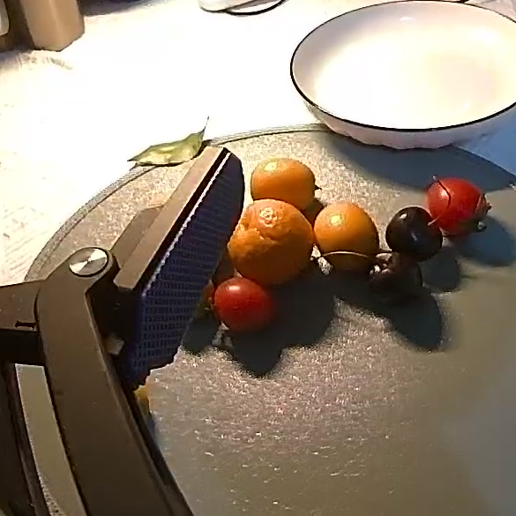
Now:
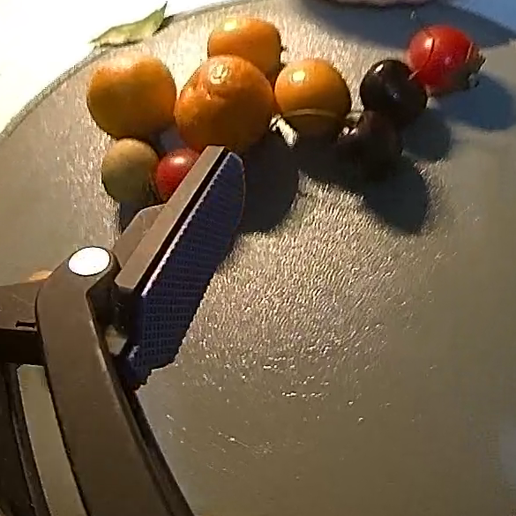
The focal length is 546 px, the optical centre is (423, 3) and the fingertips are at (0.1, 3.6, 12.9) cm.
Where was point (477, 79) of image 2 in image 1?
[485, 224]
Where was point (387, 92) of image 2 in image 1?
[410, 235]
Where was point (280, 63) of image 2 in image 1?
[315, 203]
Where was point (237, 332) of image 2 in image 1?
[288, 427]
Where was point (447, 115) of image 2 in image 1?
[459, 253]
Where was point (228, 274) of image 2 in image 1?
[277, 380]
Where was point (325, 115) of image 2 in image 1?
[358, 255]
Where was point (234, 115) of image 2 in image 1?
[281, 252]
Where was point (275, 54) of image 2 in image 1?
[310, 194]
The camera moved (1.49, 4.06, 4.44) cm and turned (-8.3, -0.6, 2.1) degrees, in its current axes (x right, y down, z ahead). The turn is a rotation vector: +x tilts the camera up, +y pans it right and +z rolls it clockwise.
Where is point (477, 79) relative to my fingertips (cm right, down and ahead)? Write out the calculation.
Same point in image 1: (485, 224)
Lens distortion: too large to triangulate
Estimated depth ~ 23.4 cm
Right of the camera = (x - centre x) * depth / focal length = (477 - 423) * 23.4 / 546 = 2.3 cm
Down from the camera = (y - centre y) * depth / focal length = (79 - 3) * 23.4 / 546 = 3.3 cm
Offset = (right, down, depth) - fingertips = (2.3, 3.3, 23.4) - (0.1, 3.6, 12.9) = (2.2, -0.3, 10.5) cm
Is that point where the fingertips would close? no
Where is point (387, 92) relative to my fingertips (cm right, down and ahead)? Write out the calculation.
Same point in image 1: (410, 235)
Lens distortion: too large to triangulate
Estimated depth ~ 22.0 cm
Right of the camera = (x - centre x) * depth / focal length = (387 - 423) * 22.0 / 546 = -1.5 cm
Down from the camera = (y - centre y) * depth / focal length = (92 - 3) * 22.0 / 546 = 3.6 cm
Offset = (right, down, depth) - fingertips = (-1.5, 3.6, 22.0) - (0.1, 3.6, 12.9) = (-1.6, 0.0, 9.1) cm
Is that point where the fingertips would close? no
